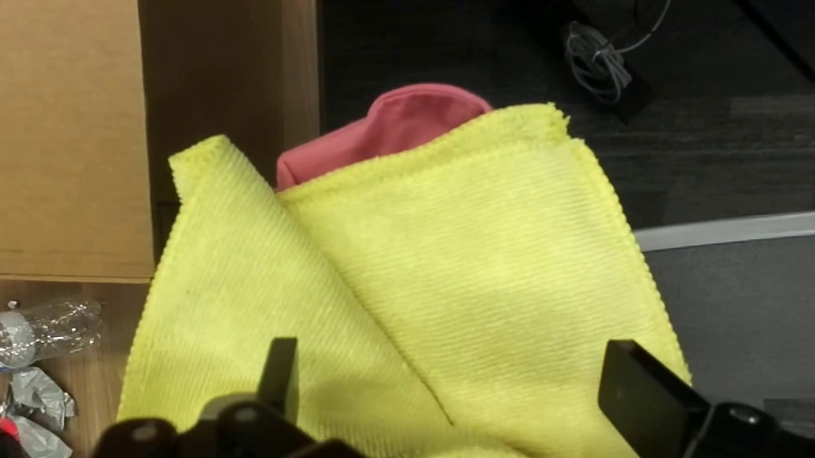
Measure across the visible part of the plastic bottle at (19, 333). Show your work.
Physical span ≈ 6.6 cm
Edge pixels: (14, 310), (27, 365)
Span in pixels = √((27 - 14)² + (365 - 310)²) = 57 px
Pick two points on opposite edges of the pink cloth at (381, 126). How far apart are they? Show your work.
Physical span ≈ 7.2 cm
Edge pixels: (278, 160), (475, 95)
Span in pixels = √((475 - 278)² + (160 - 95)²) = 207 px
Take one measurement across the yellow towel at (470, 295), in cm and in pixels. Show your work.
Physical span ≈ 15.5 cm
Edge pixels: (153, 281), (662, 304)
Span in pixels = √((662 - 153)² + (304 - 281)²) = 510 px
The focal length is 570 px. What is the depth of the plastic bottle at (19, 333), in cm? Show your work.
Distance from the camera = focal length · physical span / span in pixels = 570 · 6.6 / 57 = 66.0 cm
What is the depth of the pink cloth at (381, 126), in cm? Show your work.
Distance from the camera = focal length · physical span / span in pixels = 570 · 7.2 / 207 = 19.8 cm
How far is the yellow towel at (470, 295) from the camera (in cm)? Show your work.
Distance from the camera = focal length · physical span / span in pixels = 570 · 15.5 / 510 = 17.3 cm
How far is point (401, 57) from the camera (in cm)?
122.7
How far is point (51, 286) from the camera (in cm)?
66.3
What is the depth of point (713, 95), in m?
1.124
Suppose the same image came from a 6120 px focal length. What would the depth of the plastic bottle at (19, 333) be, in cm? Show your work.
Distance from the camera = focal length · physical span / span in pixels = 6120 · 6.6 / 57 = 708.6 cm
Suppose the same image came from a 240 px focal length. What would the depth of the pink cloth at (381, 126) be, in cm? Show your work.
Distance from the camera = focal length · physical span / span in pixels = 240 · 7.2 / 207 = 8.3 cm
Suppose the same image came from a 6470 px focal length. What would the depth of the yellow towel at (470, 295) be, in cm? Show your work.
Distance from the camera = focal length · physical span / span in pixels = 6470 · 15.5 / 510 = 196.6 cm
